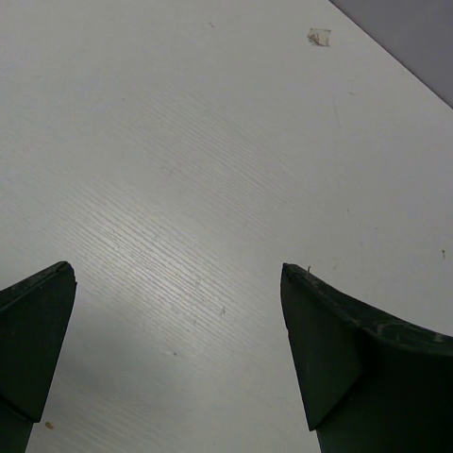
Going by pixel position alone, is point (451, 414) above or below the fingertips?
below
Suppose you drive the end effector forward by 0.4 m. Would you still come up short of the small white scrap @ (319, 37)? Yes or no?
no
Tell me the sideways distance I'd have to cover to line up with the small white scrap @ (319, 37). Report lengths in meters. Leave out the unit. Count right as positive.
+0.142
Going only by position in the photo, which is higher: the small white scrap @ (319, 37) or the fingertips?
the small white scrap @ (319, 37)
